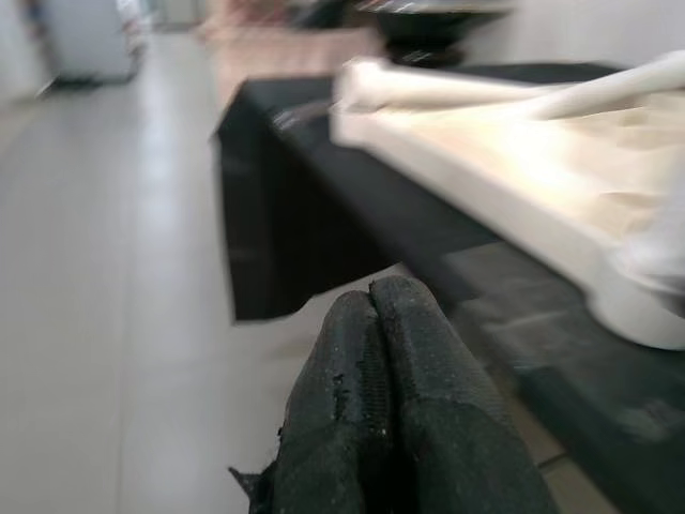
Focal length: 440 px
- the spot at pixel (x=404, y=329) camera distance: 73 millimetres.
- the spot at pixel (x=584, y=87) camera distance: 424 millimetres.
- the spot at pixel (x=286, y=122) camera distance: 534 millimetres.
- the spot at pixel (x=118, y=435) camera distance: 934 millimetres.
